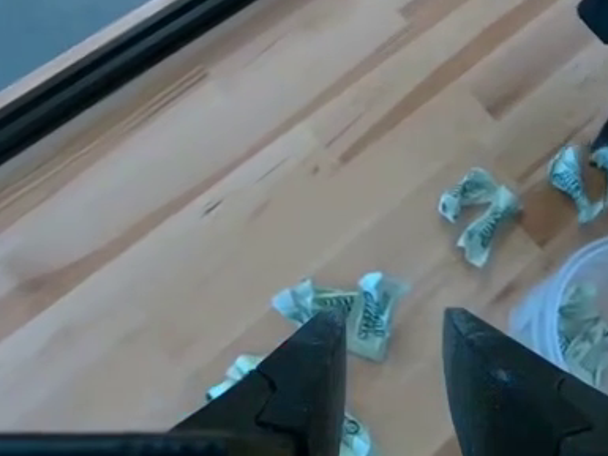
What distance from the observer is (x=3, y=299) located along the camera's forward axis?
327 mm

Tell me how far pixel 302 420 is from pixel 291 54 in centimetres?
35.0

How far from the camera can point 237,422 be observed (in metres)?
0.061

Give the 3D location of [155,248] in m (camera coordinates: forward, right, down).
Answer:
(0.337, -0.094, 0.013)

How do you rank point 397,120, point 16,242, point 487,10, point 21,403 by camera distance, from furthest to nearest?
point 487,10
point 397,120
point 16,242
point 21,403

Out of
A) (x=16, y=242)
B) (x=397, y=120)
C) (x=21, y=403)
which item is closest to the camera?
(x=21, y=403)

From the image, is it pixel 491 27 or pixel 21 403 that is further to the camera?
pixel 491 27

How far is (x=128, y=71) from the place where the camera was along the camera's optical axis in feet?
1.194

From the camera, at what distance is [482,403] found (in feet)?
0.279

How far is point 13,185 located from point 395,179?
0.250 m

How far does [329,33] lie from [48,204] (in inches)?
8.95

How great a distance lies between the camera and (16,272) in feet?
1.086

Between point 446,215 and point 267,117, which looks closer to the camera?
point 446,215

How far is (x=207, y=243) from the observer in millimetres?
339

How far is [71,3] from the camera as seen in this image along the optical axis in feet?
4.333

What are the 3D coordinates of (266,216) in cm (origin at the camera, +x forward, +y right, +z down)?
(34.5, -2.4, -0.7)

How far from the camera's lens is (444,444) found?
307 millimetres

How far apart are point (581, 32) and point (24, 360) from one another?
1.518 ft

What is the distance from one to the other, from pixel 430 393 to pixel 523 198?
0.154m

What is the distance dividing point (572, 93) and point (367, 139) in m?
0.168

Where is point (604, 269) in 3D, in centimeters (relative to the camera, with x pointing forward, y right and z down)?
(27.0, 16.8, 2.3)

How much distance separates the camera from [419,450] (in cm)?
30.6

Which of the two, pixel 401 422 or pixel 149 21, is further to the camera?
pixel 149 21
